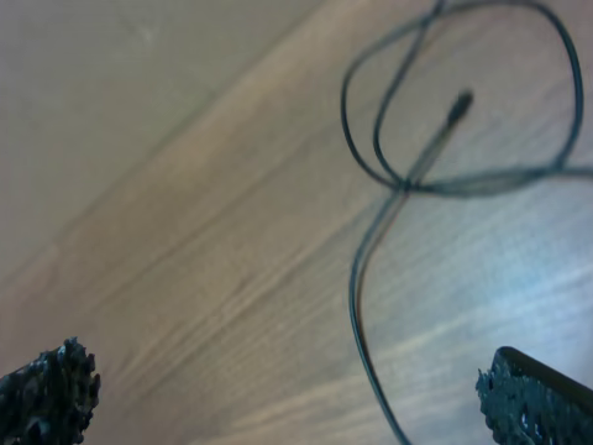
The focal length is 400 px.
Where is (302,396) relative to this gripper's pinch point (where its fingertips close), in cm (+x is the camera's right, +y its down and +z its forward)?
(0.5, 11.0, 23.9)

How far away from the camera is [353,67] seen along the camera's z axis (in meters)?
0.402

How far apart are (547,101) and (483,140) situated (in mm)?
50

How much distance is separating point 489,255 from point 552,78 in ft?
0.462

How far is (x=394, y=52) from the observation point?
379 mm

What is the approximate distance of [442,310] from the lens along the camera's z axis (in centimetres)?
29.2

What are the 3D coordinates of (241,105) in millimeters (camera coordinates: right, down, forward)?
(-66, -140, 481)

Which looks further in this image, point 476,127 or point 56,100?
point 56,100

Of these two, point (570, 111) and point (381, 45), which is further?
point (381, 45)

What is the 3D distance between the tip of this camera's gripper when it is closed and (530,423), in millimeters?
50

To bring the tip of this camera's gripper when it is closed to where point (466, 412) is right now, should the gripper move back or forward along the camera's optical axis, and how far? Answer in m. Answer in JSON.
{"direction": "forward", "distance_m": 0.171}

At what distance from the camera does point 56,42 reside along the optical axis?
0.408 meters

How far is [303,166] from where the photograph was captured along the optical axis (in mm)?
402

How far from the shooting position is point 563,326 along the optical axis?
250mm

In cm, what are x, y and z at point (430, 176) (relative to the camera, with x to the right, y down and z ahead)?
(10.9, -3.8, 32.5)

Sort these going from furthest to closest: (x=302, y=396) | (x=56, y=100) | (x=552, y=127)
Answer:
(x=56, y=100) > (x=302, y=396) > (x=552, y=127)

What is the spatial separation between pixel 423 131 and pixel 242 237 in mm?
204

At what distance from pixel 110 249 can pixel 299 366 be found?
0.341 metres

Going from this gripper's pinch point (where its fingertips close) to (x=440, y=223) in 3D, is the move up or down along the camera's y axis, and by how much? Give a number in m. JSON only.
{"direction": "up", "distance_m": 0.034}

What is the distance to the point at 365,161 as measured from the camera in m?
0.363

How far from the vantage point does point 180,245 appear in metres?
0.469

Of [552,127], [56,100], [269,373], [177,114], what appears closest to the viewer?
[552,127]

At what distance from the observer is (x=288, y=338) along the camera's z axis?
356mm

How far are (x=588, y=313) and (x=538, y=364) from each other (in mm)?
209

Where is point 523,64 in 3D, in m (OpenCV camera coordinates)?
(0.177, -0.123, 0.309)

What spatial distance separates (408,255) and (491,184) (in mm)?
81

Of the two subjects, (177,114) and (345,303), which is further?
(177,114)
